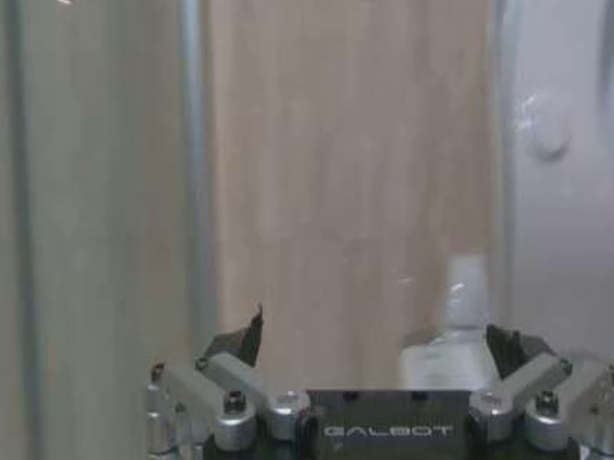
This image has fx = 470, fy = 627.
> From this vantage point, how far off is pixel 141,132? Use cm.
78.7 centimeters.
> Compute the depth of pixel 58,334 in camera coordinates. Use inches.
The camera is 33.0 inches from pixel 58,334.
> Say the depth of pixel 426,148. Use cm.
Pixel 426,148 sits about 69.6 centimeters away.
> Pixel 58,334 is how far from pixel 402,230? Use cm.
Straight line: 59.3 centimeters.
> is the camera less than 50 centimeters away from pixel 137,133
No
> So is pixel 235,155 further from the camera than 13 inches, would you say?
Yes
